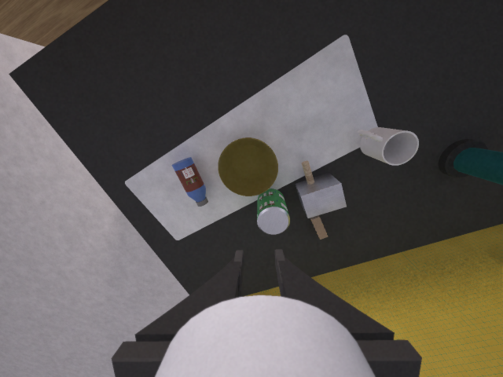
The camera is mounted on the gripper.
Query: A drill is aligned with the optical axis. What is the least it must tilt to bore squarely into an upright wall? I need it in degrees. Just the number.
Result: 67
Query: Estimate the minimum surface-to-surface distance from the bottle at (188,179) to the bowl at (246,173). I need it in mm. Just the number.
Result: 63
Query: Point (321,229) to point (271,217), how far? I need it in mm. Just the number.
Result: 193
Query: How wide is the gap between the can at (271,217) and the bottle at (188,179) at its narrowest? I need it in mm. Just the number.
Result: 132
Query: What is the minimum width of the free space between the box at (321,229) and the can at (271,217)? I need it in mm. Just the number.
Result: 83
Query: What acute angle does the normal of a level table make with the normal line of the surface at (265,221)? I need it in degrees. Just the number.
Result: 0
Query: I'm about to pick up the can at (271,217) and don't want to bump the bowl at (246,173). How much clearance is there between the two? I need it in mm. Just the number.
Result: 19
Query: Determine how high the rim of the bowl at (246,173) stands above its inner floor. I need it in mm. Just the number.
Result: 57
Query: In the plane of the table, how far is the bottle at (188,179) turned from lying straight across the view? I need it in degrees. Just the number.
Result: 71
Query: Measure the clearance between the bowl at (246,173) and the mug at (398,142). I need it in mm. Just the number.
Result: 182
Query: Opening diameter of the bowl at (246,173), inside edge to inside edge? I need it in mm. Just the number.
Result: 134
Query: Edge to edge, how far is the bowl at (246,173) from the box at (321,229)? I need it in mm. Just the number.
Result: 164
